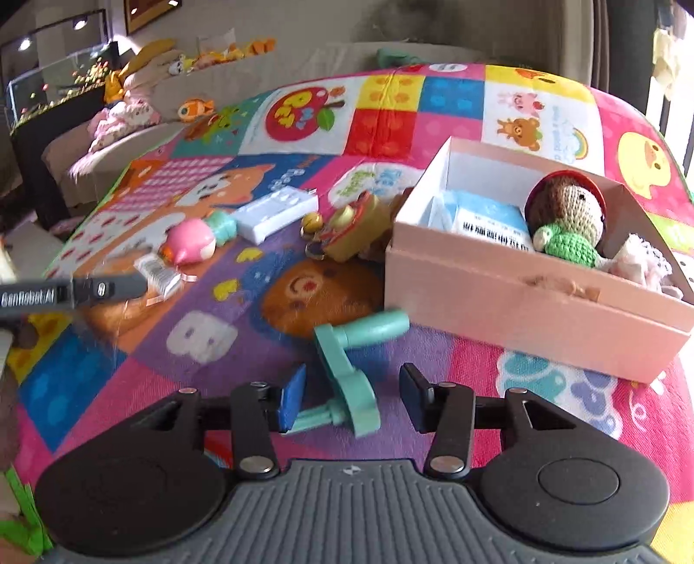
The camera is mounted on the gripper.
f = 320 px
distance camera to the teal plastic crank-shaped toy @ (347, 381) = 141 millimetres.
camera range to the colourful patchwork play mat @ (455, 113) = 414 millimetres.
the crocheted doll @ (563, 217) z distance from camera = 195 millimetres.
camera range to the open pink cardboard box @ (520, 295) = 151 millimetres.
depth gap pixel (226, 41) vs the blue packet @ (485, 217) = 1052 millimetres.
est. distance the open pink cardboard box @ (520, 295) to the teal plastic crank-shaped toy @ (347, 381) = 98 millimetres.
